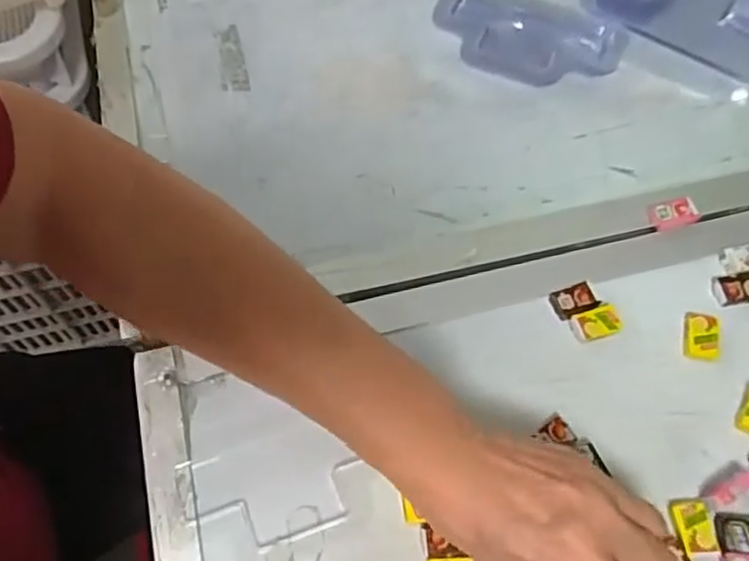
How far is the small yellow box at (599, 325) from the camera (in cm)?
39.7
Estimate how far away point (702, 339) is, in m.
0.39
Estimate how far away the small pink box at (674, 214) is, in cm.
42.9
